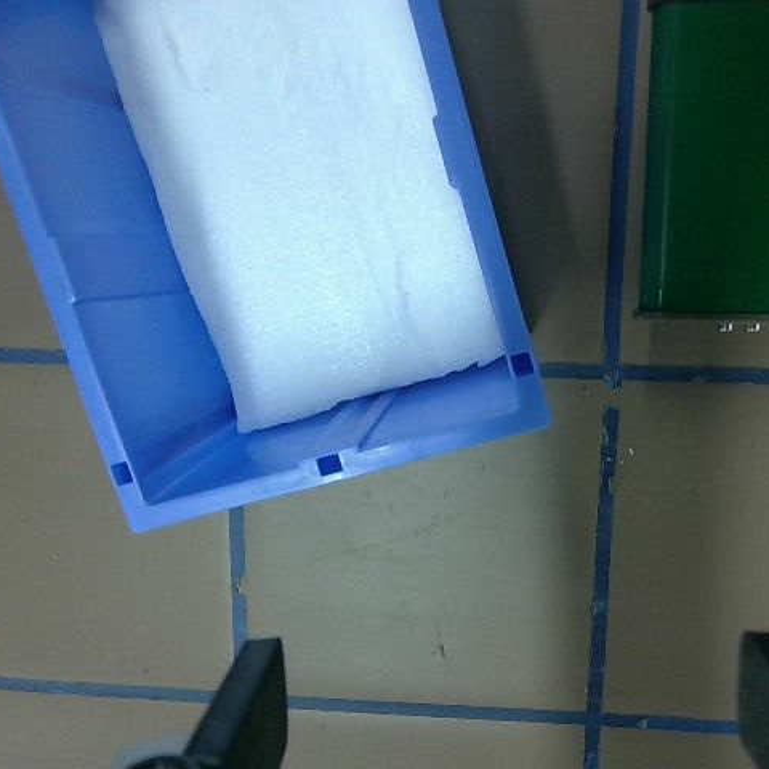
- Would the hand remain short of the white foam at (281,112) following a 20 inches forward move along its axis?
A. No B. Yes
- A
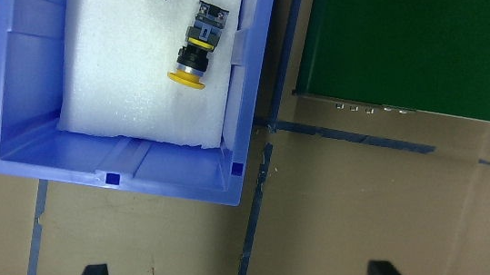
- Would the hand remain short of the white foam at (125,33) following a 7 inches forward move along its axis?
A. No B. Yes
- B
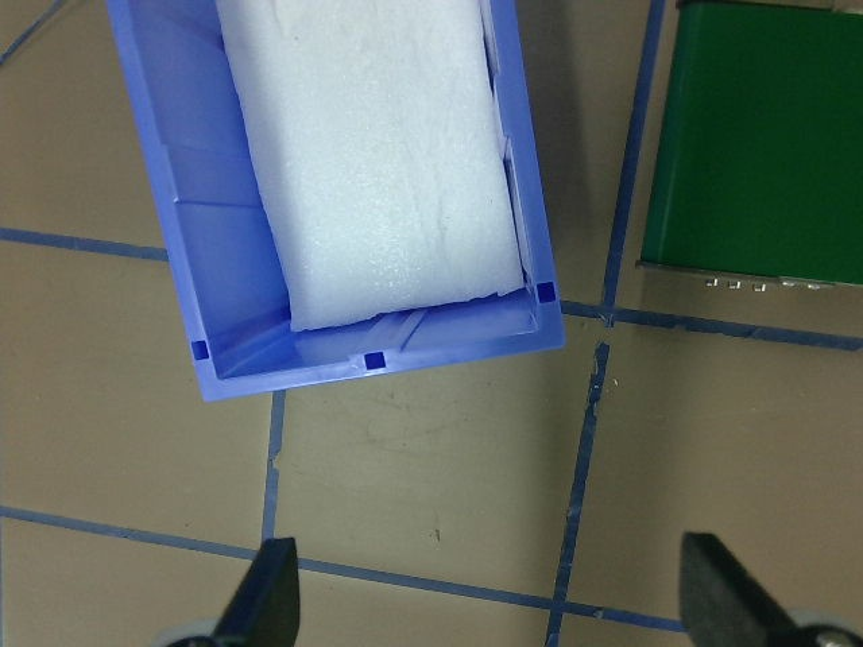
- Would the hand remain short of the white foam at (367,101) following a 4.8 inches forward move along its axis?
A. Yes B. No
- A
